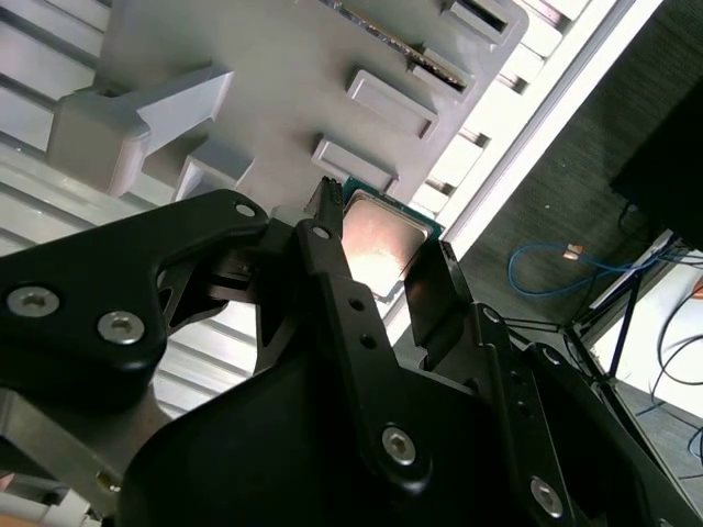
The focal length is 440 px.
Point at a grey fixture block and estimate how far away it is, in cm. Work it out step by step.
Pixel: (367, 90)
Opposite edges: (353, 81), (433, 130)
Span in the image = sqrt((433 - 353)^2 + (130 - 81)^2) = 94 px
Real span ≈ 5.7 cm
Depth = focal length * real span / span in the image = 440 * 5.7 / 94 = 26.7 cm
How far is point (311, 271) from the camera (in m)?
0.097
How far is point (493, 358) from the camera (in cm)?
9.8
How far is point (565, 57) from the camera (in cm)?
26.5
